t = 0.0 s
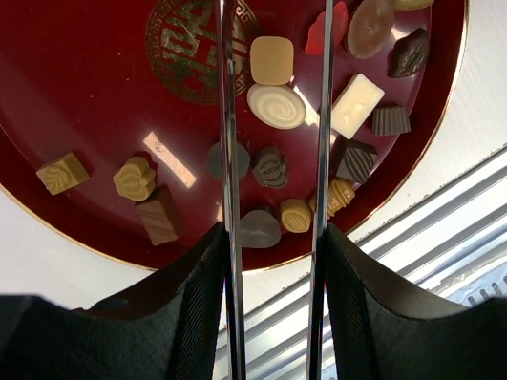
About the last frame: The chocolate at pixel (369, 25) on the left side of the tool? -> no
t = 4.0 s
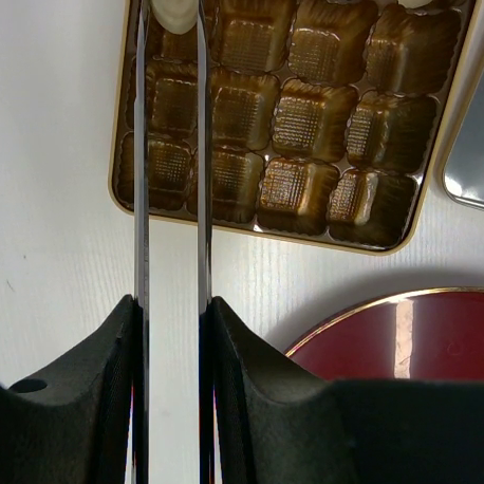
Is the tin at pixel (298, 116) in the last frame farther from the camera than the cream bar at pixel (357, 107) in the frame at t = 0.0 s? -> yes
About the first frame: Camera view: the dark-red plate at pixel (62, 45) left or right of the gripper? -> left
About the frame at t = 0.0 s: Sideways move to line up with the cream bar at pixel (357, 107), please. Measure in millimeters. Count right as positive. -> 50
